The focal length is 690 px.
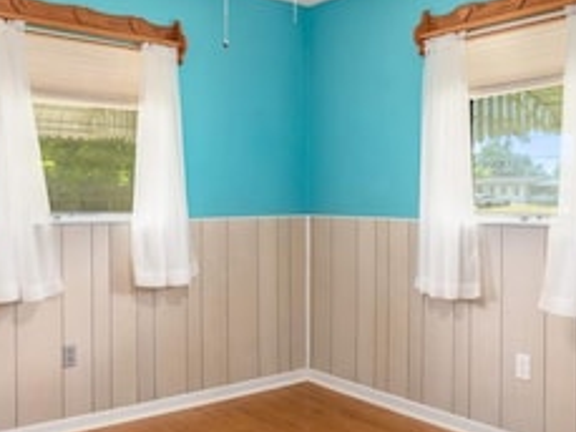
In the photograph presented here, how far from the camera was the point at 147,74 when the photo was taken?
155 inches

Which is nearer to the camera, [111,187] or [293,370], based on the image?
[111,187]

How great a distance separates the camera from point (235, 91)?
4.43 m

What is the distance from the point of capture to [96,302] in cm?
386

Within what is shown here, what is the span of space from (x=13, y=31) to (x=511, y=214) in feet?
8.93

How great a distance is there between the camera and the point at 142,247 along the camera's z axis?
391 cm

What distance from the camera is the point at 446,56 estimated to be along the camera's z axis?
3734 millimetres

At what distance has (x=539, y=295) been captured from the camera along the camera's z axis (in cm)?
337

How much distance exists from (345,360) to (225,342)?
0.80 m

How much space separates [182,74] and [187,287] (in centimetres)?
131

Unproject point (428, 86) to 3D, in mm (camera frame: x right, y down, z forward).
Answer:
(784, -729, 3803)

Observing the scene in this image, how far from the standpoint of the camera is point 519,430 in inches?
138

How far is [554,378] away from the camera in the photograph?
3338mm

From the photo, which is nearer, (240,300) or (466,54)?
(466,54)

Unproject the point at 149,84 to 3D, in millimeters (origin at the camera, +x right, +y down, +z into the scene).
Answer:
(-797, -768, 3933)

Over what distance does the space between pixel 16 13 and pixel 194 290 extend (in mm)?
1878

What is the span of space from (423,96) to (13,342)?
2.56 metres

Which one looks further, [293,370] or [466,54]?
[293,370]

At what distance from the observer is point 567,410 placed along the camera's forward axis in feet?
10.8

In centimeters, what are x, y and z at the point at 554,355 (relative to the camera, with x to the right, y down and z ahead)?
(128, 66, 334)

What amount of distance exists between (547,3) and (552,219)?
1035 millimetres
